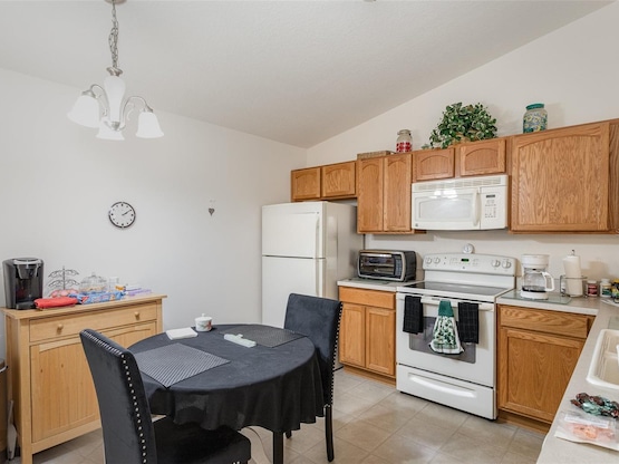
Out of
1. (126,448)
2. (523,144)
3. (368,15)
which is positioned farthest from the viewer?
(523,144)

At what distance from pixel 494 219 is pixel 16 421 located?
11.7 ft

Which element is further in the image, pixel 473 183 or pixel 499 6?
pixel 473 183

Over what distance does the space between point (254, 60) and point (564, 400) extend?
2.57 meters

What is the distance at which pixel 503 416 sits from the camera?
272 cm

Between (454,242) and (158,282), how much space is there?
8.81ft

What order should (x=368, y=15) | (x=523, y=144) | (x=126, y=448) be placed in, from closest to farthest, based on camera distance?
(x=126, y=448) < (x=368, y=15) < (x=523, y=144)

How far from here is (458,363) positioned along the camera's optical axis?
111 inches

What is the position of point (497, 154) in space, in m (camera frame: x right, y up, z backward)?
(1.47, 0.61, -2.88)

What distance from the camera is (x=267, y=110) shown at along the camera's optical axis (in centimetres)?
339

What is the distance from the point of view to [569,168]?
258 cm

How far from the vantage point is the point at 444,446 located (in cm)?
238

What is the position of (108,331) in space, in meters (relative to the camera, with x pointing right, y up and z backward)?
(-1.34, -0.67, -2.38)

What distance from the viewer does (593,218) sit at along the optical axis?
2499 mm

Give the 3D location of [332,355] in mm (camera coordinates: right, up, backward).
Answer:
(141, -756, -2235)

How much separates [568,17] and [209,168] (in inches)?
123

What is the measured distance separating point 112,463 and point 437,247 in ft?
9.92

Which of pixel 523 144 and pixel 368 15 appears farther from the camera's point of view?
pixel 523 144

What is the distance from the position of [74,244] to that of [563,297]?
3.55 m

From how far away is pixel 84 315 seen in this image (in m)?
2.26

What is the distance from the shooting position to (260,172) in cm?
395

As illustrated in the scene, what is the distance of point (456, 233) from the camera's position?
11.2ft
